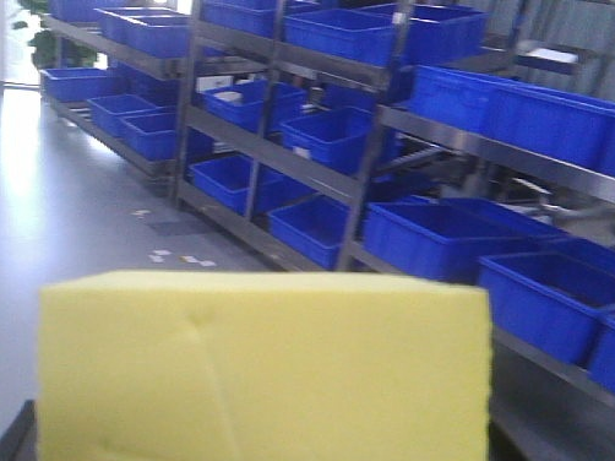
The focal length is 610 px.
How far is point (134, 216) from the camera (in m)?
2.967
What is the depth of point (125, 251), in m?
2.612
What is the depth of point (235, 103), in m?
2.677
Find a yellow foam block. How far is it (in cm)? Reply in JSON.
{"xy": [260, 429], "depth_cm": 8.1}
